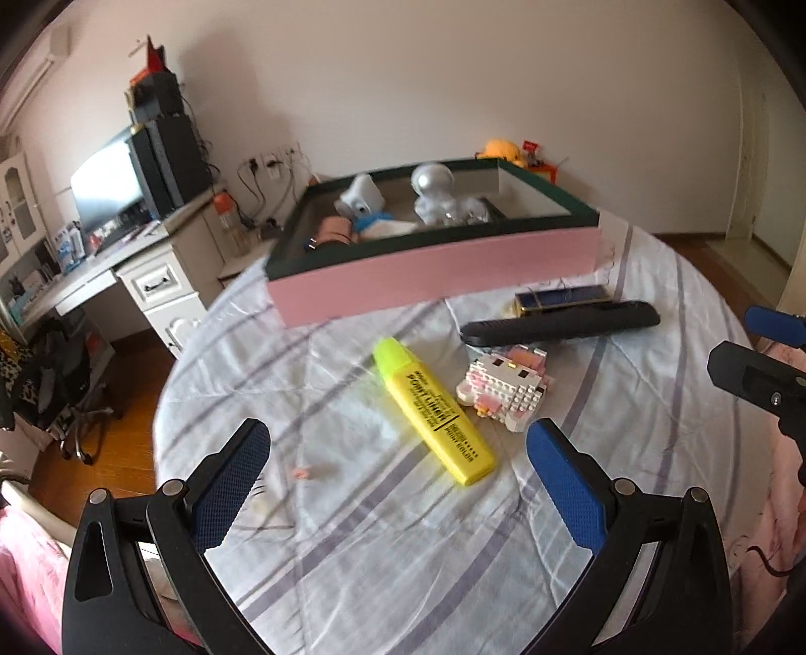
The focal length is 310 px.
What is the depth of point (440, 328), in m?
0.213
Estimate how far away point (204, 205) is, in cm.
93.0
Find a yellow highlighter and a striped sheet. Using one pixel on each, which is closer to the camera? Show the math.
Yellow highlighter: at (433, 409), depth ≈ 15.1 cm
Striped sheet: at (353, 554), depth ≈ 11.0 cm
Comparison: 11.0 < 15.1
Closer: striped sheet
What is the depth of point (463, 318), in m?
0.217
